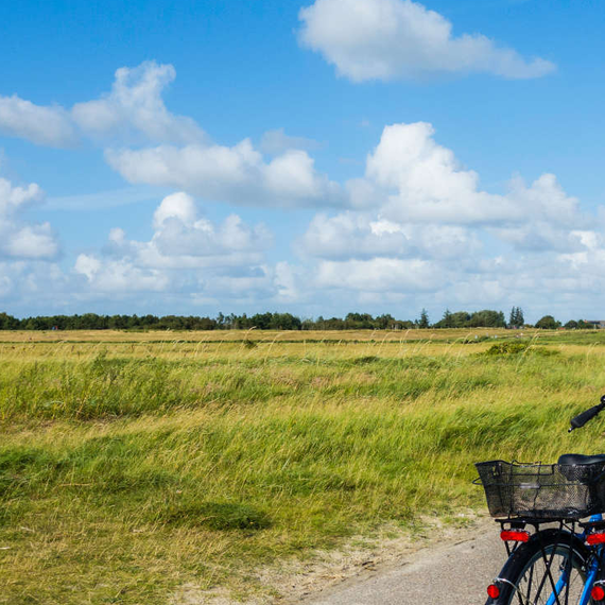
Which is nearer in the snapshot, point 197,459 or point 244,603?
point 244,603

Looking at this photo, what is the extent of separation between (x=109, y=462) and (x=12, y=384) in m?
4.94

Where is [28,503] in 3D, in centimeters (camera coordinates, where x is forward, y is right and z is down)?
(821, -266, 197)

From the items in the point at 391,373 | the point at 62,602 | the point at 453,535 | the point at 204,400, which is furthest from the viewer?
the point at 391,373

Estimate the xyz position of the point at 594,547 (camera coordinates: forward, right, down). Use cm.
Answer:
(344, 127, 107)

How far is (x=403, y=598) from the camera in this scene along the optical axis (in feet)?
18.5

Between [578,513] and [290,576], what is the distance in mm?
3783

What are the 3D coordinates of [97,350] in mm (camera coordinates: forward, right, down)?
(20252, -4851, 1192)

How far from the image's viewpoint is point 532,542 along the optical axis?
10.4ft

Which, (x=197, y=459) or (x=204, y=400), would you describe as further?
(x=204, y=400)

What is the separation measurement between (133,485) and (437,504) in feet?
10.6

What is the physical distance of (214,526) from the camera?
25.0ft

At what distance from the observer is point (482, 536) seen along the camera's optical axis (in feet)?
24.4

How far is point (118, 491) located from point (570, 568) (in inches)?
242

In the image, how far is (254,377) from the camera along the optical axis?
1625 centimetres

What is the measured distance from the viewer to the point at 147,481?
8921 millimetres

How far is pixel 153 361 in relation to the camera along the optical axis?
16231 millimetres

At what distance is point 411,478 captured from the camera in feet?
31.3

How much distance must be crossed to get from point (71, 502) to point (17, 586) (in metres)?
2.28

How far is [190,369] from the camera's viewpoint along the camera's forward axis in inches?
633

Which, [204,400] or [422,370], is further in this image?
[422,370]

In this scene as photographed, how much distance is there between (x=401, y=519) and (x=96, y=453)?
3.74m

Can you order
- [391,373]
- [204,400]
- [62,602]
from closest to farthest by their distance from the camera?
[62,602] → [204,400] → [391,373]
